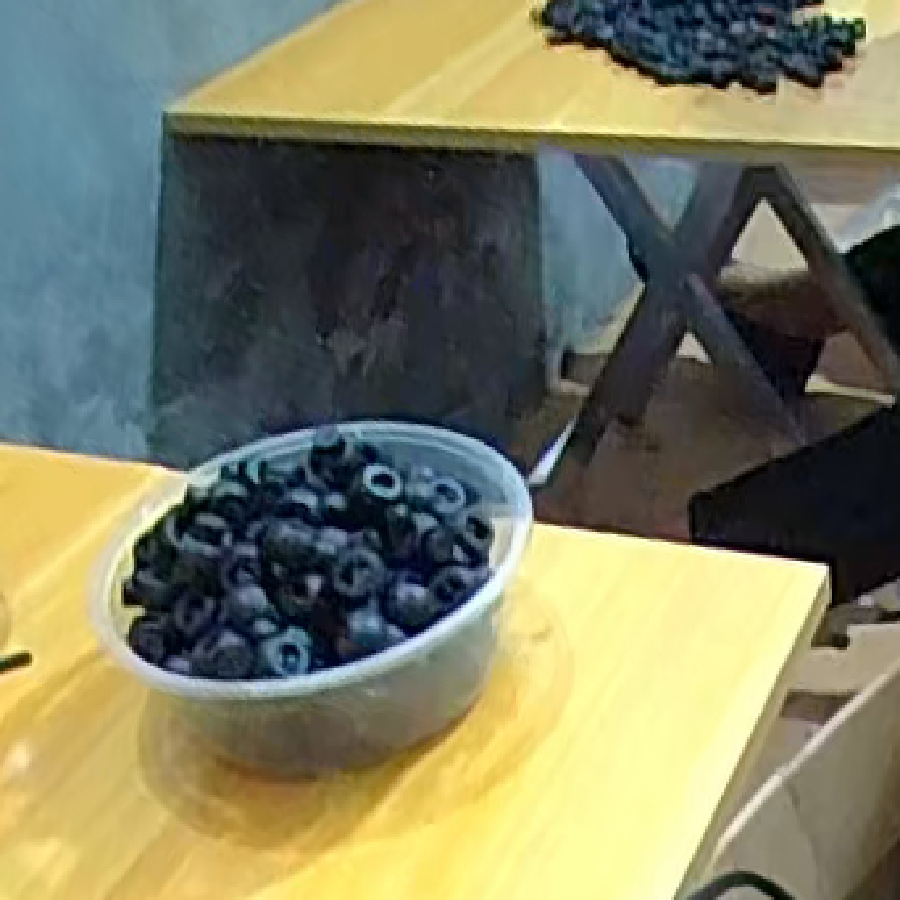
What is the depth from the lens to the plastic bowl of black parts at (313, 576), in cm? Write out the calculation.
Edge pixels: (96, 594), (507, 594)
Physical span across the line of sight ≈ 13.5 cm
Span in pixels = 507 - 96 = 411 px
Focal length ≈ 1550 px
Distance = focal length · physical span / span in pixels = 1550 · 13.5 / 411 = 50.9 cm
